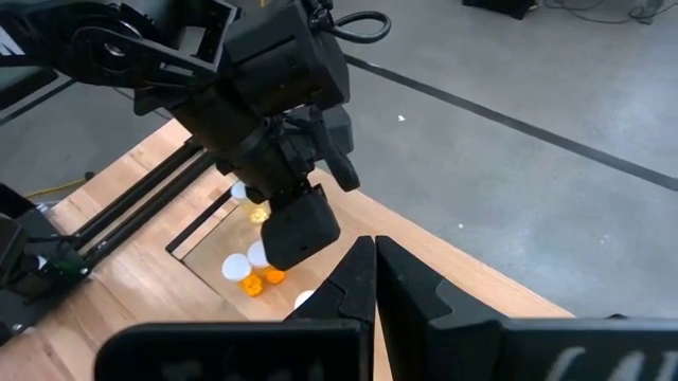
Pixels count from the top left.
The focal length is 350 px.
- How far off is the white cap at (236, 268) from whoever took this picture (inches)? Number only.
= 13
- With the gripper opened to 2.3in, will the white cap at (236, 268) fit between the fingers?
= Yep.
